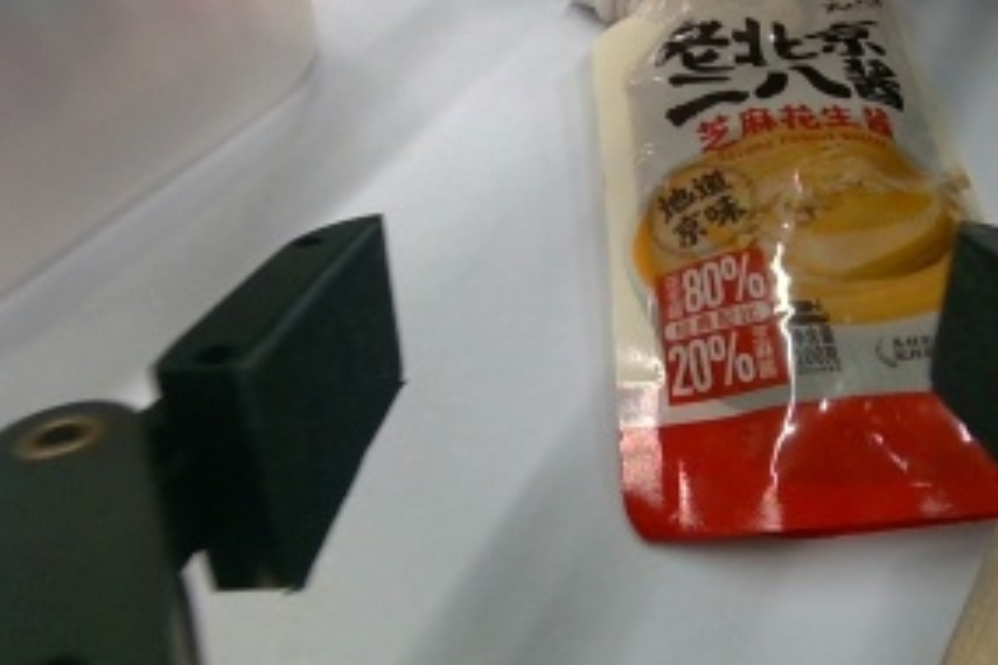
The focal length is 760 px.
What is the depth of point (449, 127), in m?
0.20
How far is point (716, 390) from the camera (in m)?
0.14
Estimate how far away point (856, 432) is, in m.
0.14
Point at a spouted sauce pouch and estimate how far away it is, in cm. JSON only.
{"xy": [782, 260], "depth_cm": 15.4}
